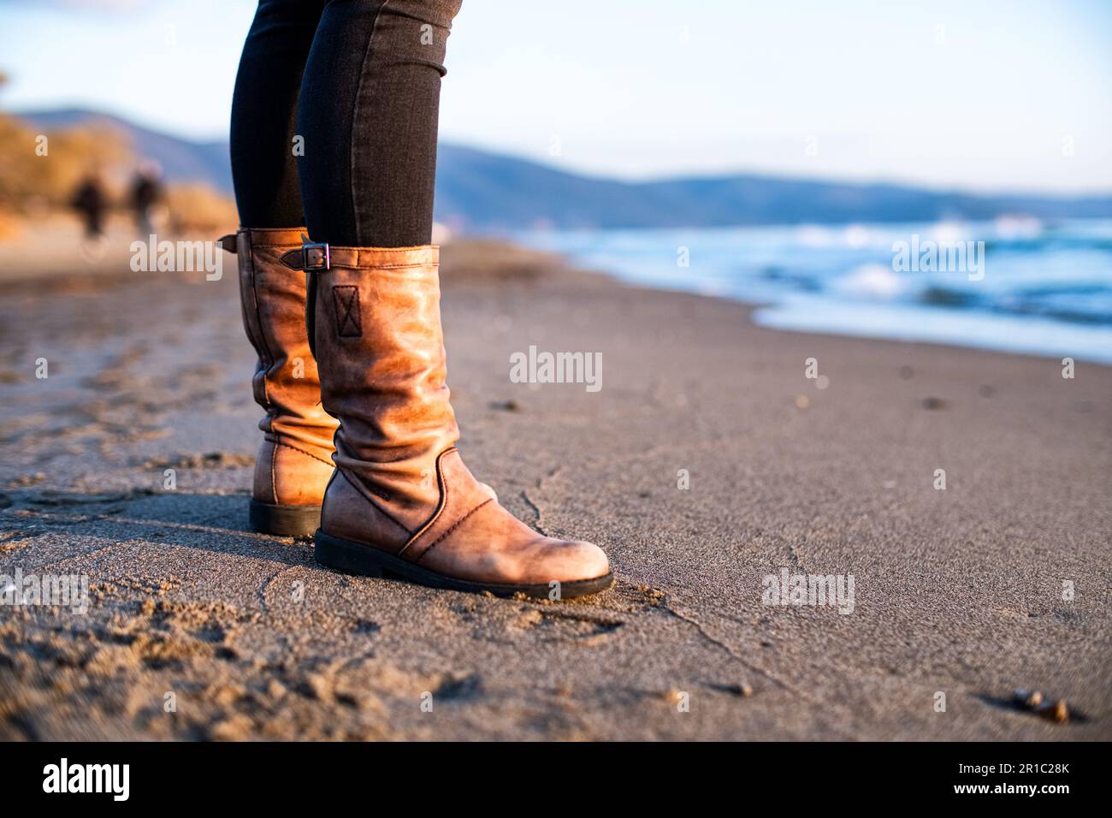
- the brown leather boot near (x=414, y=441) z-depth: 1206 mm
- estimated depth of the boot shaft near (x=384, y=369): 1194 mm
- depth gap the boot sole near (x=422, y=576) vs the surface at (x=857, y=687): 176 mm
